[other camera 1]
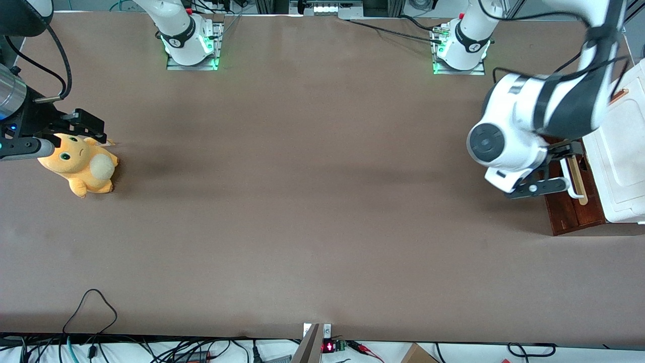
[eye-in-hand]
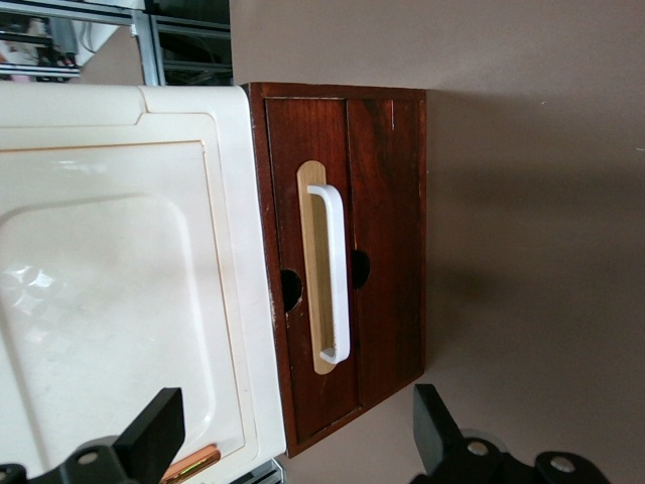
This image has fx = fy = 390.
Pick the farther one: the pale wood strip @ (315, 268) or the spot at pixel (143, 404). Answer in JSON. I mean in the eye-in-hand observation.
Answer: {"estimate": "pale wood strip @ (315, 268)"}
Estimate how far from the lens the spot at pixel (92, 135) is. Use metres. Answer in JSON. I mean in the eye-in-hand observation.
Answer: {"estimate_m": 0.234}
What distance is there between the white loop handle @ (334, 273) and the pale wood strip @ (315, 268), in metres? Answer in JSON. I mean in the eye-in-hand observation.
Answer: {"estimate_m": 0.026}
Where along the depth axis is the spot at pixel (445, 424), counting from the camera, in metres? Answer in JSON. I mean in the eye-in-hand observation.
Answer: {"estimate_m": 0.117}
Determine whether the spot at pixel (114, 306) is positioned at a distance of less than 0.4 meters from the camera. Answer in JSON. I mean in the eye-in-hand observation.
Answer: {"estimate": true}
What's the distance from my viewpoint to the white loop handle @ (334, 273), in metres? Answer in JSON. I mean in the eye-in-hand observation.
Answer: {"estimate_m": 0.333}
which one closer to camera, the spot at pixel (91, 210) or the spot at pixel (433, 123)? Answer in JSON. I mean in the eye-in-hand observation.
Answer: {"estimate": "spot at pixel (91, 210)"}
